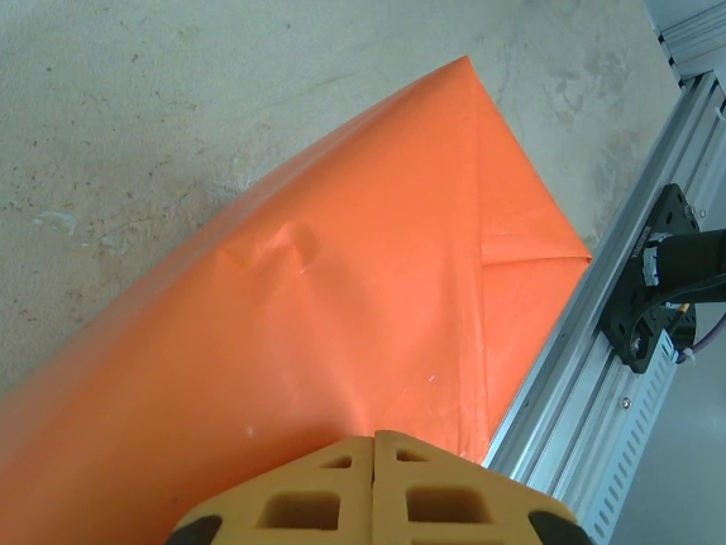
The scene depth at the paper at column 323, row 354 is 9 cm.
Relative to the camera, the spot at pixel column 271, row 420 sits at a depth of 8 cm.
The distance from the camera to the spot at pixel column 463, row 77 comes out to 12 cm.
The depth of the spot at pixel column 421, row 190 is 10 cm.
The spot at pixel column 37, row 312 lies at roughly 19 cm from the camera.
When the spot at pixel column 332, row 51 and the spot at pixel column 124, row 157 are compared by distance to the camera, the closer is the spot at pixel column 124, row 157.
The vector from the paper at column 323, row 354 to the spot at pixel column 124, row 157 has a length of 17 cm.
